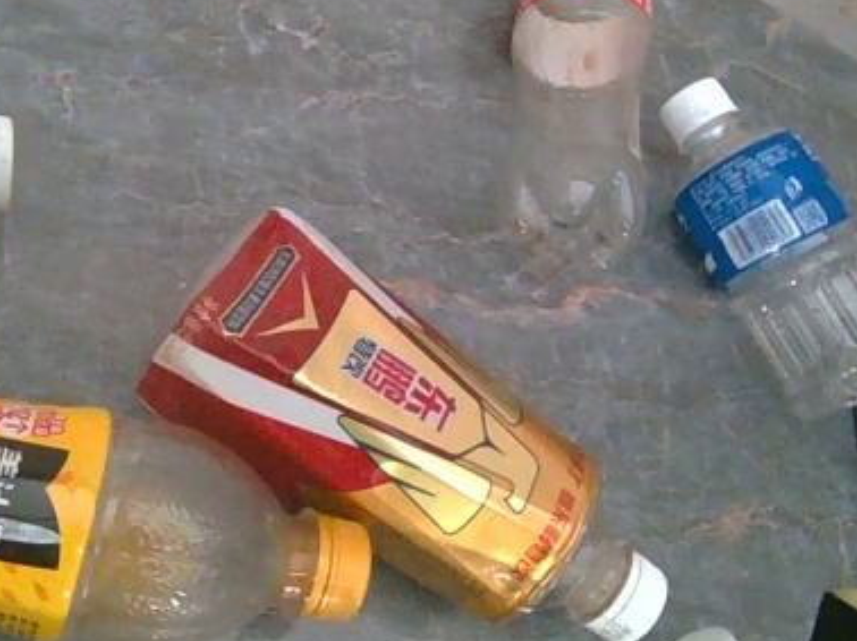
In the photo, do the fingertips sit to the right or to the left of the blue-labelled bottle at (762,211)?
Left
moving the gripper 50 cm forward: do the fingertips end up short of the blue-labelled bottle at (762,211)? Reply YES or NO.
NO
